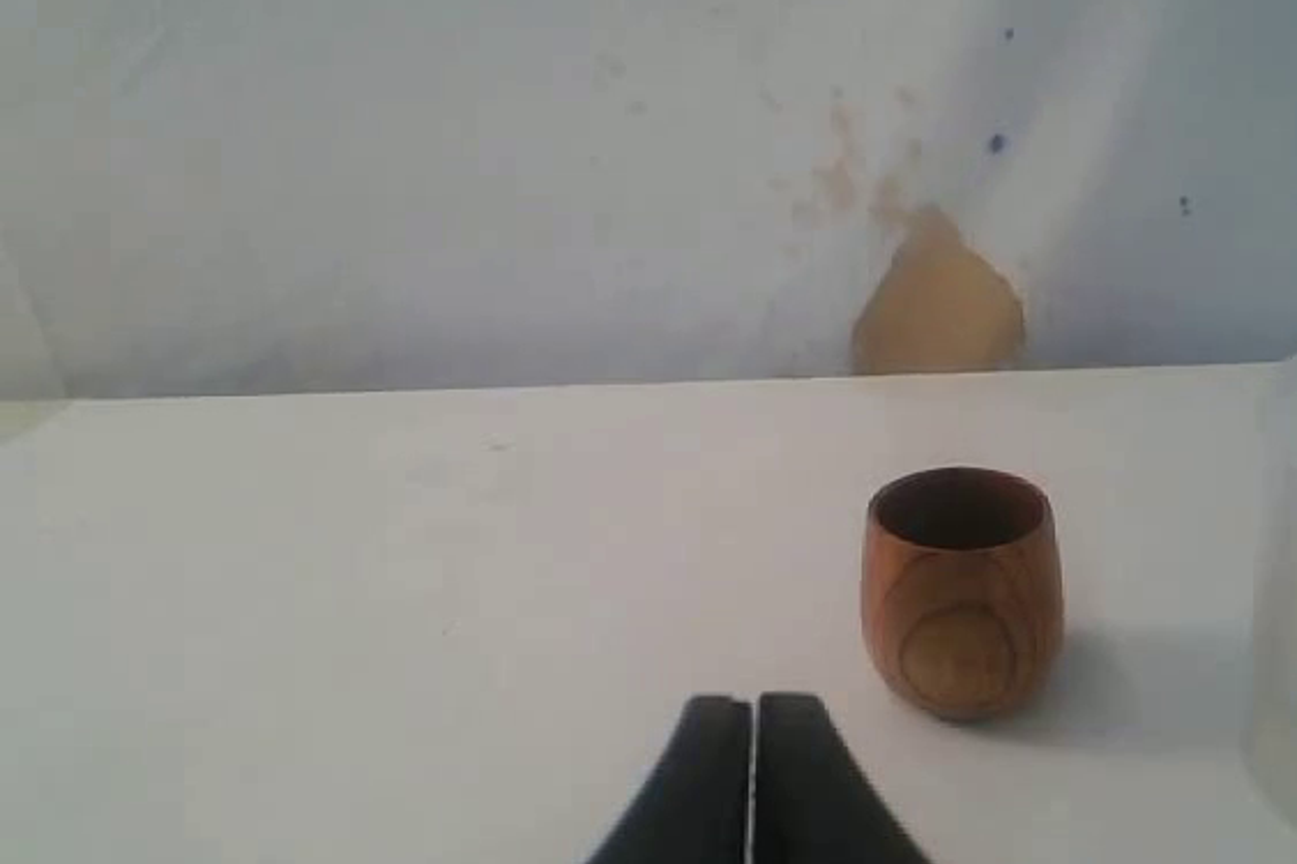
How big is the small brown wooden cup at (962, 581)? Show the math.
Physical span ≈ 9.6 cm
Edge pixels: (962, 468), (962, 720)
Apparent span = 720 − 468 = 252 px
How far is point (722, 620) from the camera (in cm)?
49.7
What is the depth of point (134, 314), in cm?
83.7
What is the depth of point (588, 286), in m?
0.78
